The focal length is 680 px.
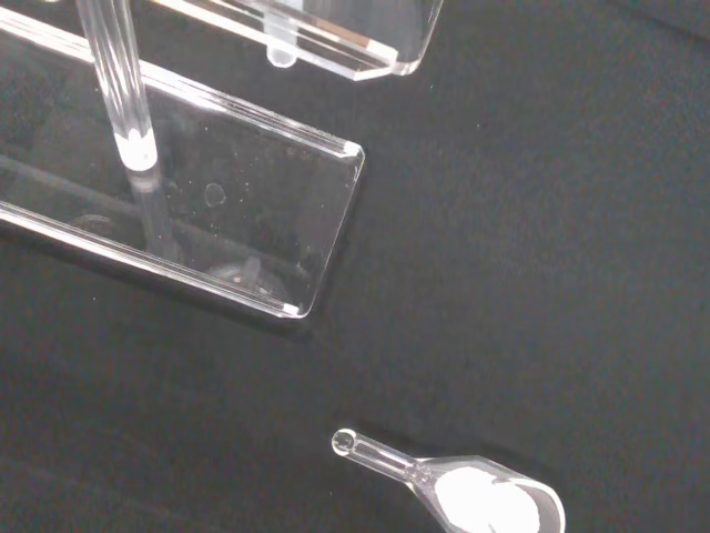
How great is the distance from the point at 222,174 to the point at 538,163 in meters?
0.169

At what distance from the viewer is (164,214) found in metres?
0.318

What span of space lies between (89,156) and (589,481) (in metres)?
0.279

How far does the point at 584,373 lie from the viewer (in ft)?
1.100

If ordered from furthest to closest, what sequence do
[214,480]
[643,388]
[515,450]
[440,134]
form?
1. [440,134]
2. [643,388]
3. [515,450]
4. [214,480]

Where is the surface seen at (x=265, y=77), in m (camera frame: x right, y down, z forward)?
(-0.048, -0.099, 0.354)

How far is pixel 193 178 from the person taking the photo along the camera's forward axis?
0.327 m

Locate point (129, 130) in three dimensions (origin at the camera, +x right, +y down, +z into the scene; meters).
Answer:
(-0.096, -0.058, 0.287)

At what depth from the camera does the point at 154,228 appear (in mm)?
316

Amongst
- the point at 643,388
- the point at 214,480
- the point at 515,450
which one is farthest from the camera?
the point at 643,388

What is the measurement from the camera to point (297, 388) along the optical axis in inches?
12.08

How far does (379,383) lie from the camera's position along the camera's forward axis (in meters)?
0.315

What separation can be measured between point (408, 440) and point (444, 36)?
0.224m

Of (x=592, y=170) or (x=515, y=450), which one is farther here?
(x=592, y=170)

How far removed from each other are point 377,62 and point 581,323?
0.235 meters

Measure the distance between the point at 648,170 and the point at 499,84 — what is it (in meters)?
0.095

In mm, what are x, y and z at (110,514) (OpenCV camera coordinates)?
(-100, 100, 277)

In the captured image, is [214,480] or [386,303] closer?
[214,480]

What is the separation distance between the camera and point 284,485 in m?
0.293

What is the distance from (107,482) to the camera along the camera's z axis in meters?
0.281

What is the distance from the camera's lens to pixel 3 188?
1.015 feet

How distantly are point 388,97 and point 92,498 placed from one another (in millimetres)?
239

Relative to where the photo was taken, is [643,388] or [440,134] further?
[440,134]
